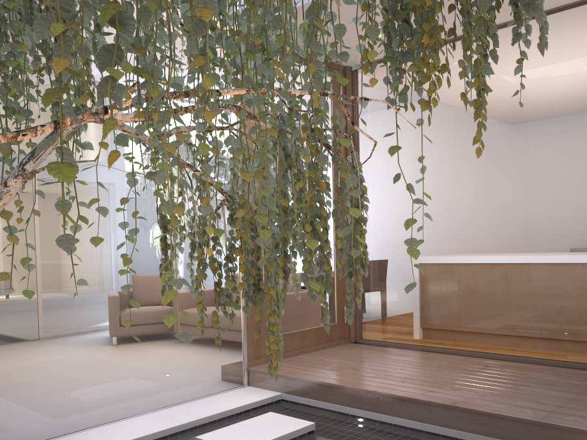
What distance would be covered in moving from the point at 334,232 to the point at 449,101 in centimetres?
147

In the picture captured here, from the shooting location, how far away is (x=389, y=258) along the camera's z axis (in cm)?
455

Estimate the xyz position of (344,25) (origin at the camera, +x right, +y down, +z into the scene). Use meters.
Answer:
(0.07, -0.30, 0.85)

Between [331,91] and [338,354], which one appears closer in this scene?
[331,91]

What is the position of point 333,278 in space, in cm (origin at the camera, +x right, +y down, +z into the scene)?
(34, 51, 472)

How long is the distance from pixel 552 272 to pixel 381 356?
1.47 metres

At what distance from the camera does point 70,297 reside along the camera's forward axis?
11.2 feet

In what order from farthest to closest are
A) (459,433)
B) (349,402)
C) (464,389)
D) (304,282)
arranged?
(349,402), (464,389), (459,433), (304,282)

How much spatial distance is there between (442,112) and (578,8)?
1.22 meters

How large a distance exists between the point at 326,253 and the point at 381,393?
6.29 feet

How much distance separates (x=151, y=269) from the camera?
146 inches

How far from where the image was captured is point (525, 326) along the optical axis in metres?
3.56

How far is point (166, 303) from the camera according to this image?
67cm

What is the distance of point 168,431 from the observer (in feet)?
10.8

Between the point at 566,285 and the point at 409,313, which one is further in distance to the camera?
the point at 409,313

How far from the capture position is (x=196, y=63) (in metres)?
0.53

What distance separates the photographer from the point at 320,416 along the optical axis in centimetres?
335

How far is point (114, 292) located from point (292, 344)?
1.44m

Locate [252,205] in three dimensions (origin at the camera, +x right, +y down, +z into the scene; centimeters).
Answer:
(-29, -10, 422)

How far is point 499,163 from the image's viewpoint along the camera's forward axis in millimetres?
3770

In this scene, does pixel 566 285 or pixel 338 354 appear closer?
pixel 566 285

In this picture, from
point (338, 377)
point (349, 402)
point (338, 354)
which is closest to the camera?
point (349, 402)

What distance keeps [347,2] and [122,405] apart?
325 cm
